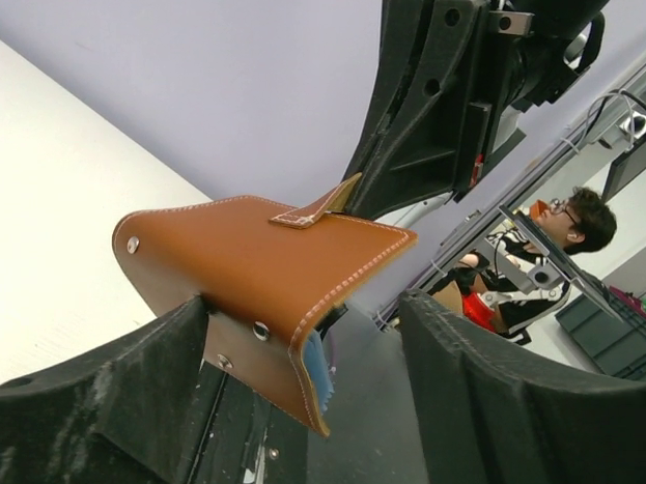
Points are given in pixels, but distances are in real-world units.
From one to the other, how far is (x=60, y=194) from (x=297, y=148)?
1.341 ft

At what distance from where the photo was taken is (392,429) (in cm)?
62.9

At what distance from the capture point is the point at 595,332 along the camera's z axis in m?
2.364

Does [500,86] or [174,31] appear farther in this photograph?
[174,31]

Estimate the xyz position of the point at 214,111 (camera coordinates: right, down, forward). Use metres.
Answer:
(-0.202, -0.243, 0.755)

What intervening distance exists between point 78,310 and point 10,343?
0.072m

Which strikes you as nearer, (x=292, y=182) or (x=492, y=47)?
(x=492, y=47)

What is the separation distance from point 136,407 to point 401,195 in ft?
0.582

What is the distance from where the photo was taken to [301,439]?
479 mm

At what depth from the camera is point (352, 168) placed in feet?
0.697

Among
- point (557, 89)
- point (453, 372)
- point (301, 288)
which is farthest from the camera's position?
point (557, 89)

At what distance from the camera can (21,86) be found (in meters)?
0.627

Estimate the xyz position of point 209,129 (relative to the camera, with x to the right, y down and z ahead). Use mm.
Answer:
(-214, -214, 768)

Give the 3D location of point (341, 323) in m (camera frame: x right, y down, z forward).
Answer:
(0.036, 0.157, 0.779)

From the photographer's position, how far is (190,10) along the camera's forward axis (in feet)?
2.262

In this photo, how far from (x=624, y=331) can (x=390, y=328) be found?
2.029m

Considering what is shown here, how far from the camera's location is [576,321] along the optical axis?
2511mm

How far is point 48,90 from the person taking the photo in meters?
0.672

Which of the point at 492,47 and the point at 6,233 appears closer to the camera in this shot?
the point at 492,47

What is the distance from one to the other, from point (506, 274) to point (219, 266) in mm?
819

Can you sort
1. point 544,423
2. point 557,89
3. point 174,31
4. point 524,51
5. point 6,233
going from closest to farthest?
point 544,423, point 524,51, point 557,89, point 6,233, point 174,31

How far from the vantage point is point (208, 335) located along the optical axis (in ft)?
0.484

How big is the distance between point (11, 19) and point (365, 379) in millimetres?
870
